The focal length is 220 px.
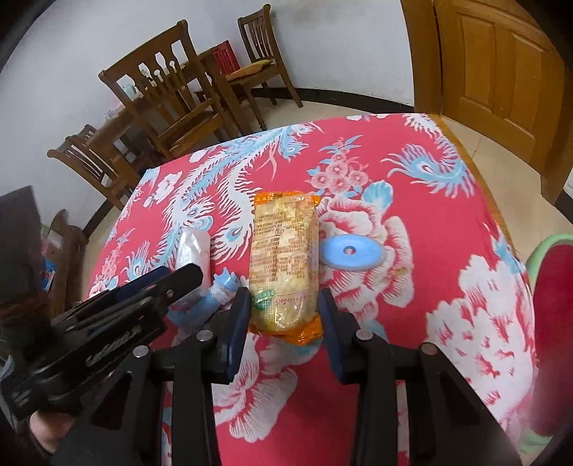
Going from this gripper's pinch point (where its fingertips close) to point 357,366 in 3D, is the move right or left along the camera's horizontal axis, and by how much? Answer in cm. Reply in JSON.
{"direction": "right", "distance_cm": 2.4}

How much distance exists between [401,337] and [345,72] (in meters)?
1.514

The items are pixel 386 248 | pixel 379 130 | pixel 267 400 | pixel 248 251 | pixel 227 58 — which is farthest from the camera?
pixel 227 58

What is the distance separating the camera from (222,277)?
0.524 feet

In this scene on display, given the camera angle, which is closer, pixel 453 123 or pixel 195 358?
pixel 195 358

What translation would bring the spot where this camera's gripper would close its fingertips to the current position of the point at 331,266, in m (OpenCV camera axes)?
(0.033, -0.015, 0.028)

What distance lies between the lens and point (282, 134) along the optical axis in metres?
0.288

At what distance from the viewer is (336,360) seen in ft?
0.235

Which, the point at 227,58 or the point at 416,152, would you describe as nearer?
the point at 416,152

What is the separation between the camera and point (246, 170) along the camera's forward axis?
0.264 metres

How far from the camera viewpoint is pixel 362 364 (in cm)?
6.5

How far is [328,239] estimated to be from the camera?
168 mm

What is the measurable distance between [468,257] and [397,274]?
6.2 centimetres

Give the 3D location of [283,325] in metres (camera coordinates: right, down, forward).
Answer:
(-0.001, 0.045, 0.107)

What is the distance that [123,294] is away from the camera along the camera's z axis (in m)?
0.140

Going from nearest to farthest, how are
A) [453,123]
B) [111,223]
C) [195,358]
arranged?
1. [195,358]
2. [453,123]
3. [111,223]

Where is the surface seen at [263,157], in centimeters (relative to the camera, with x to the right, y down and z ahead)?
(-2.7, -10.2, 26.8)

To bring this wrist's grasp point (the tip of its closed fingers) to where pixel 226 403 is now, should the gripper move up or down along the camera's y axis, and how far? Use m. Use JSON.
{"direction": "down", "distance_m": 0.083}

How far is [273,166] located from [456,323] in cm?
23.7

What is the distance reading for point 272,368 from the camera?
0.425ft

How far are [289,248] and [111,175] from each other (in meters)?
1.720

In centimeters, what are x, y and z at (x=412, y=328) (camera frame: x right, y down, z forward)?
(8.1, 5.8, 11.4)

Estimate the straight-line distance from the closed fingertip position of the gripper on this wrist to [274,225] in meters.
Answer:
0.046

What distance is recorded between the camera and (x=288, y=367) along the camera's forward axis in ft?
0.417

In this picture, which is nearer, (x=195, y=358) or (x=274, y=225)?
(x=195, y=358)

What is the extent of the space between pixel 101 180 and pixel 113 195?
0.591ft

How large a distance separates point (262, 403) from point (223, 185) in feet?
0.777
